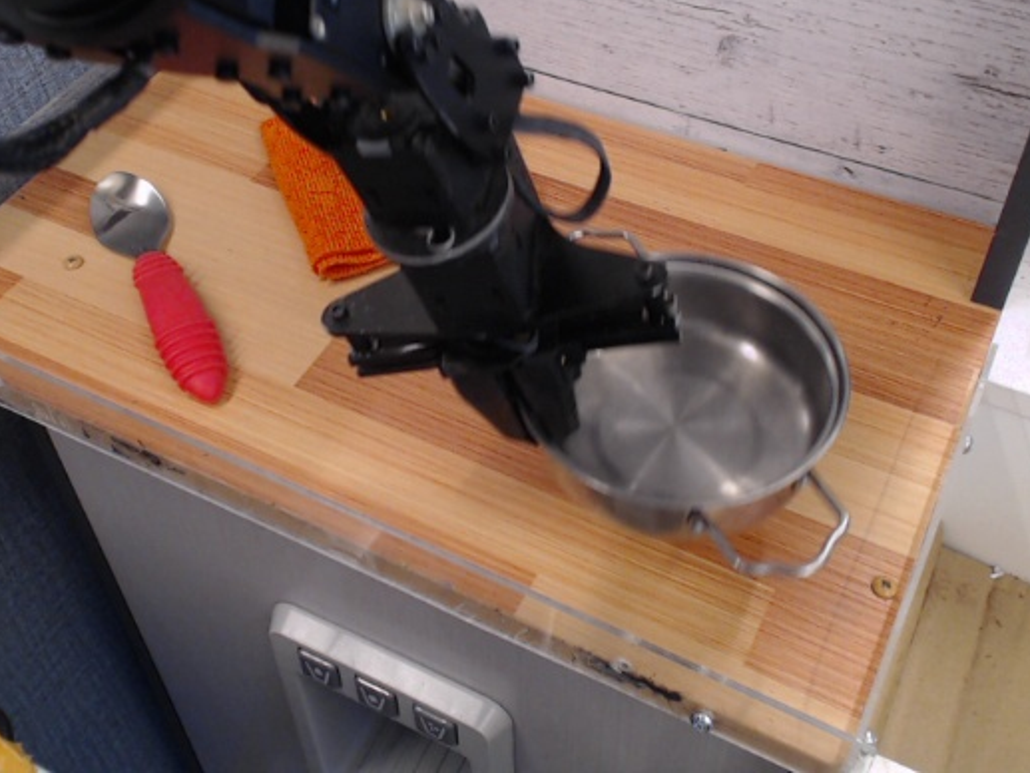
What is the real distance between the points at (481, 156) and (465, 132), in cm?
1.3
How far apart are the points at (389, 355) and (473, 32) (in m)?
0.123
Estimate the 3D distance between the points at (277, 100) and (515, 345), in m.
0.115
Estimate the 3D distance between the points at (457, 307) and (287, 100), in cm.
8.1
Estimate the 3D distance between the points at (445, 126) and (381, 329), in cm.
9.6
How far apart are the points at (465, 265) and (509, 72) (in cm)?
5.2
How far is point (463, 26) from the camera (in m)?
0.275
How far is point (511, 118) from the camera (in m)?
0.303
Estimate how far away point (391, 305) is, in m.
0.358
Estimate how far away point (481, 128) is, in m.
0.285
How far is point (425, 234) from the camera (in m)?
0.307
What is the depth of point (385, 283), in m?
0.363
